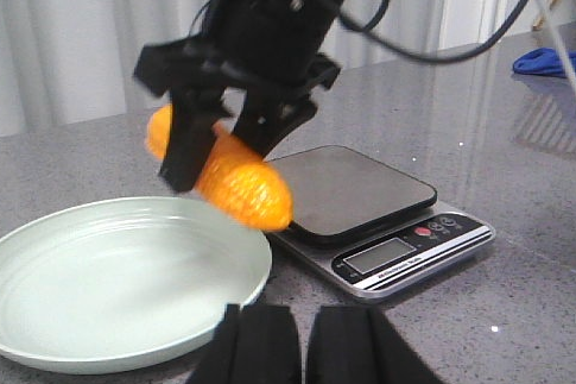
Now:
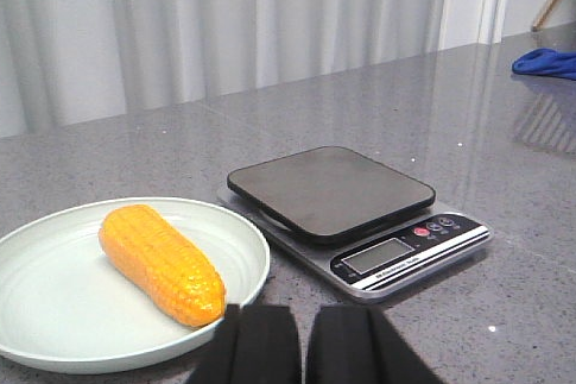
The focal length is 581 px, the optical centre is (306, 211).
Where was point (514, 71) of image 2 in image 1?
[515, 71]
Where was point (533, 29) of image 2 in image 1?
[534, 28]
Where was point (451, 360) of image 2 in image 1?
[454, 361]
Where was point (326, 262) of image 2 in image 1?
[327, 261]
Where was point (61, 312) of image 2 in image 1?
[61, 311]
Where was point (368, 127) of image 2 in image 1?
[369, 127]
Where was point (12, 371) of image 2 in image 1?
[13, 371]
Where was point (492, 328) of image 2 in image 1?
[494, 328]
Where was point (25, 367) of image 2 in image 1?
[26, 368]
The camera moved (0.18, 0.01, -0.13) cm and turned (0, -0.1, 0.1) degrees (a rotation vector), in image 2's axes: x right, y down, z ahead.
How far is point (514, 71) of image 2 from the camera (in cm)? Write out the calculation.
Same point in image 1: (515, 71)
Lens distortion: small
With the camera's turn undone = (515, 71) rotated by (0, 0.1, -0.1) degrees = (516, 71)
Disparity in x = 516 - 514 = 2 px, too small to triangulate
Depth ≈ 97.8 cm
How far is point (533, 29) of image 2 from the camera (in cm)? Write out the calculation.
Same point in image 1: (534, 28)
Lens distortion: small
With the camera's turn undone = (534, 28) rotated by (0, 0.1, -0.1) degrees = (535, 27)
Disparity in x = 535 - 533 = 2 px, too small to triangulate
Depth ≈ 131.2 cm
